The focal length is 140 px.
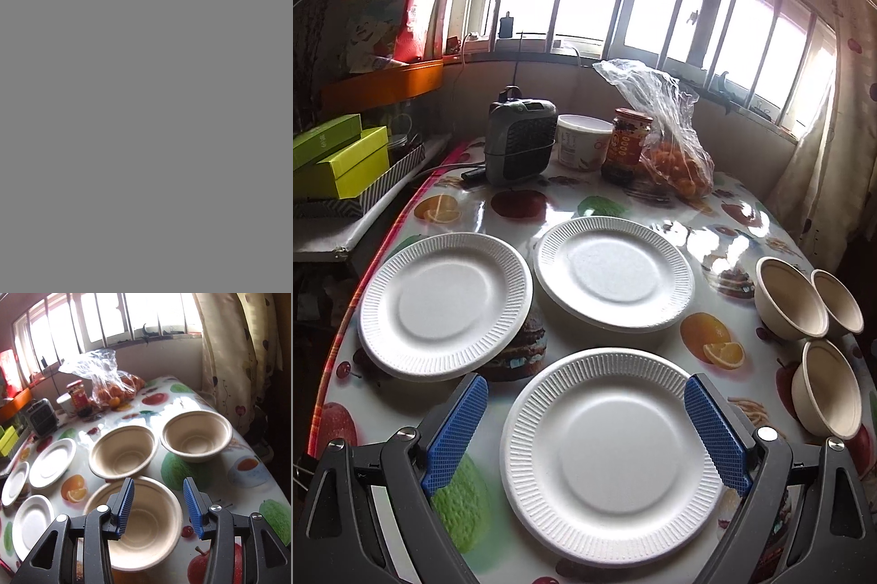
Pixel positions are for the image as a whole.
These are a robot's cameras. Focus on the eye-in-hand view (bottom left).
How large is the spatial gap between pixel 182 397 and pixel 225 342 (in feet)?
0.92

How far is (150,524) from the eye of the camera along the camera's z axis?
170 millimetres

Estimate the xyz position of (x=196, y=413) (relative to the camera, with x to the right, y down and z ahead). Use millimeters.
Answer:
(106, -54, 280)

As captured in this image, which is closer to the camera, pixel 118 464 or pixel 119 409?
pixel 118 464

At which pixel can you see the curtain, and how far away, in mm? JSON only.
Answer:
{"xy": [229, 361], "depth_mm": 391}

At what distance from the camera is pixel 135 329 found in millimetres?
597

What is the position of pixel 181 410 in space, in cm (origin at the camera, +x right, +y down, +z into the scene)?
(10.0, -7.9, 38.3)

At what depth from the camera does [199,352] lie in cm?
61.5

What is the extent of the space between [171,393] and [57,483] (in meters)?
0.45

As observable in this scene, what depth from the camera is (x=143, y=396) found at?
533 mm

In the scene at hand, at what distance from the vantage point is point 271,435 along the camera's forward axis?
59.3 centimetres

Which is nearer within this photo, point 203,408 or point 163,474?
point 163,474

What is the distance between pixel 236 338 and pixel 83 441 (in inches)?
24.13

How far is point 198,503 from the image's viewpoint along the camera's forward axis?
7.7cm

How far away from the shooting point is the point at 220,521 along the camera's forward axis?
5.9 centimetres

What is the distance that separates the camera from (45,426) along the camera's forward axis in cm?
46.0

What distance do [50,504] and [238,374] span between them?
26.21 inches
